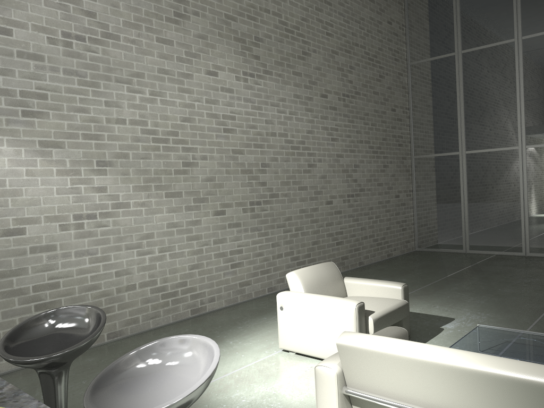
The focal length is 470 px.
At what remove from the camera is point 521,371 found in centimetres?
183

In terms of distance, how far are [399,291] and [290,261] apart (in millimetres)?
2833

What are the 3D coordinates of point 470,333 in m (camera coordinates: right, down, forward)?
(1.55, 1.01, 3.68)

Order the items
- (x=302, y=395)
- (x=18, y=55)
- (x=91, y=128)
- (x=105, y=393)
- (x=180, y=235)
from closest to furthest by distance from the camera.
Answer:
(x=105, y=393) < (x=302, y=395) < (x=18, y=55) < (x=91, y=128) < (x=180, y=235)

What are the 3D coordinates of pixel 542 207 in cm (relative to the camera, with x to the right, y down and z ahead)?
(488, 6, 851)

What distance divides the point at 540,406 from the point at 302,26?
6.56 meters

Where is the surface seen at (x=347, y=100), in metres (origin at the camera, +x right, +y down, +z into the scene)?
(1.33, -1.82, 8.25)

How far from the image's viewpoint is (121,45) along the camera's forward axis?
4.96 meters

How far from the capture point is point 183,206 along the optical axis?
551 centimetres

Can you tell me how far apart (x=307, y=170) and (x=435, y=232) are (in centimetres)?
395

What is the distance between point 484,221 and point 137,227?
22.8ft

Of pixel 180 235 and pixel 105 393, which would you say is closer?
pixel 105 393

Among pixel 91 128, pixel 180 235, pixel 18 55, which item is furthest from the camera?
pixel 180 235

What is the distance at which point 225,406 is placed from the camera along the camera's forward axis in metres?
3.21

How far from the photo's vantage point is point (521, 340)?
11.3ft

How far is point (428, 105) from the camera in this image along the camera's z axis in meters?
9.78

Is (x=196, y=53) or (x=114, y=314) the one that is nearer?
(x=114, y=314)

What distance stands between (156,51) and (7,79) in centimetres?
166

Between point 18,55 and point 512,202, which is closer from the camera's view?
point 18,55

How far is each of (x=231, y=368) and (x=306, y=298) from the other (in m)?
0.84

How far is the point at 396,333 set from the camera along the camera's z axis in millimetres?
2908

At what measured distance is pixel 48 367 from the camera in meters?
2.00

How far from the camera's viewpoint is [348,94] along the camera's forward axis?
27.1ft
